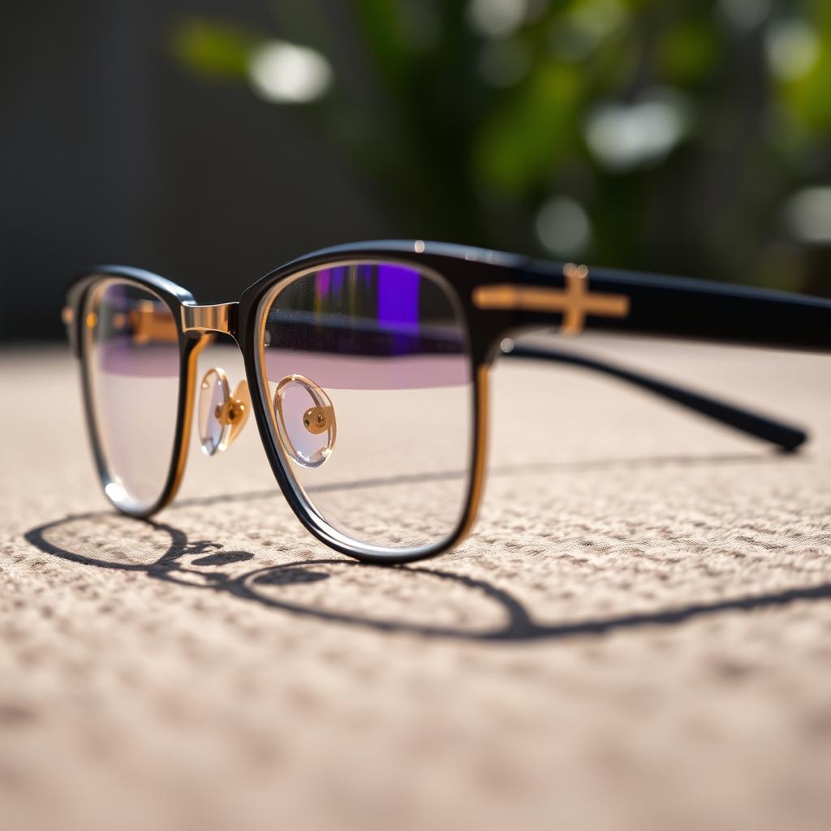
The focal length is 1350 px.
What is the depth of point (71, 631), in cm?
16.8
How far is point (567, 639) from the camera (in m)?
0.161
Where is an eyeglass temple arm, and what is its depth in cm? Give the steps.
Pixel: (676, 393)
Opposite edges: (516, 344), (805, 439)
Span in the image = sqrt((805 - 516)^2 + (439 - 344)^2) = 304 px
Actual span: about 7.1 cm
Distance = focal length * actual span / span in the image = 1350 * 7.1 / 304 = 31.5 cm
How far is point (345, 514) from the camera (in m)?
0.209
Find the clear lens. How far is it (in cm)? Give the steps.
Pixel: (372, 400)
Opposite edges: (340, 265), (407, 547)
Span in the image = sqrt((407 - 340)^2 + (547 - 265)^2) = 290 px
Actual span: about 4.5 cm
Distance = focal length * actual span / span in the image = 1350 * 4.5 / 290 = 20.9 cm
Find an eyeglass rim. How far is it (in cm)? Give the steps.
Pixel: (260, 402)
Opposite edges: (73, 325), (482, 484)
Span in the image = sqrt((482 - 73)^2 + (484 - 325)^2) = 439 px
Actual span: about 7.0 cm
Distance = focal length * actual span / span in the image = 1350 * 7.0 / 439 = 21.5 cm
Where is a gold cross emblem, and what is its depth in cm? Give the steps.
Pixel: (556, 299)
Opposite edges: (473, 294), (627, 304)
Span in the image = sqrt((627 - 473)^2 + (304 - 294)^2) = 154 px
Actual span: about 2.1 cm
Distance = focal length * actual span / span in the image = 1350 * 2.1 / 154 = 18.4 cm
